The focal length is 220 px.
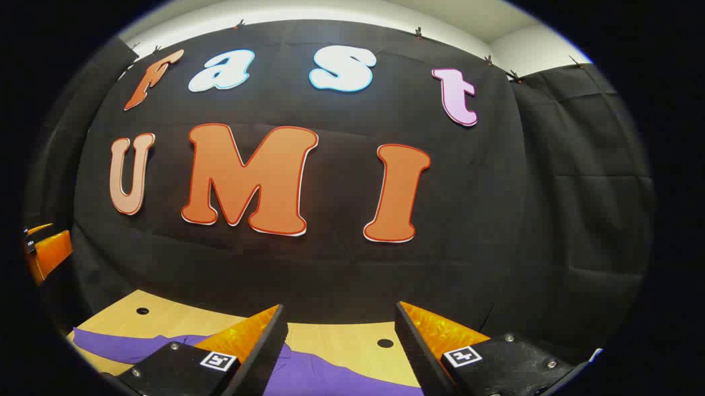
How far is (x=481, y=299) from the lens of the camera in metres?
0.650

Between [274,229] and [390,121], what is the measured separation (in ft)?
1.412

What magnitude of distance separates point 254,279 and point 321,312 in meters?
0.256

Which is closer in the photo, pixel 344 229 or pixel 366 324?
pixel 344 229

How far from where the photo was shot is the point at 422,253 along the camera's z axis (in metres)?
0.613

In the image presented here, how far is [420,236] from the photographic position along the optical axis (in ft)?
1.961

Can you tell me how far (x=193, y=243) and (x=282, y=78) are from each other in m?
0.565

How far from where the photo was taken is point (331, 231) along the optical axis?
53.8 cm

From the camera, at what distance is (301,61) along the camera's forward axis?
0.465 m

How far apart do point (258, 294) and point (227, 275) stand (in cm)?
11.7

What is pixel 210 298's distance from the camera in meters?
0.517

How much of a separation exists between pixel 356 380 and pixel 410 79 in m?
0.929

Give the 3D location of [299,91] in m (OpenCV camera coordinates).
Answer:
(-0.126, -0.310, 0.472)

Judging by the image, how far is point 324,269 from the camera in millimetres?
562

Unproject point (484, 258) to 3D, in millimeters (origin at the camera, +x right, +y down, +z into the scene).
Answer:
(494, 236, 657)

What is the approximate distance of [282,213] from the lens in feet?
1.632

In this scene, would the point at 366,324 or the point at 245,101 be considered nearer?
the point at 245,101

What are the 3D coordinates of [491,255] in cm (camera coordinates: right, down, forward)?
(52.9, 22.5, 66.1)

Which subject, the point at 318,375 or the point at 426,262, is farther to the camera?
the point at 426,262

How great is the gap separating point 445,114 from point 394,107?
0.171 meters

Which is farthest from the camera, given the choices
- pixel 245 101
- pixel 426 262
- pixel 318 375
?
pixel 426 262

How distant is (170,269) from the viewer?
1.529 feet

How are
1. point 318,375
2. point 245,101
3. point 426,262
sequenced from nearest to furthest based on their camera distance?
point 318,375, point 245,101, point 426,262
